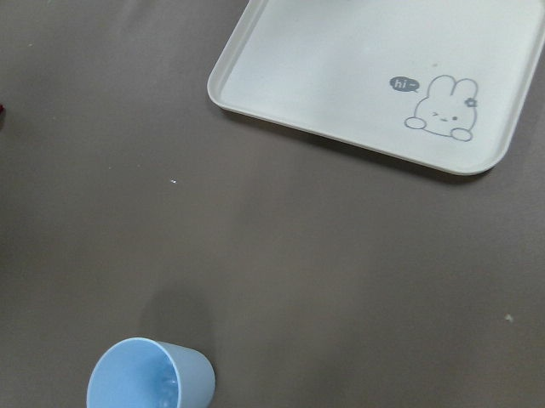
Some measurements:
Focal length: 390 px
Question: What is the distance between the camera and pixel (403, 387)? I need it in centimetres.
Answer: Roughly 30.5cm.

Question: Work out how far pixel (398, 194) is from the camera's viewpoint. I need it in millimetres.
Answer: 354mm or so.

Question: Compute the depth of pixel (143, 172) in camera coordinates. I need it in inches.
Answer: It's roughly 17.4in from the lens.

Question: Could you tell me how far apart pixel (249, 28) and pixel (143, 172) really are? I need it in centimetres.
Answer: Looks like 20.8cm.

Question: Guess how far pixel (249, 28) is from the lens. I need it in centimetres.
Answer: Estimated at 46.1cm.

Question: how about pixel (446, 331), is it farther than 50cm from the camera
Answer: no

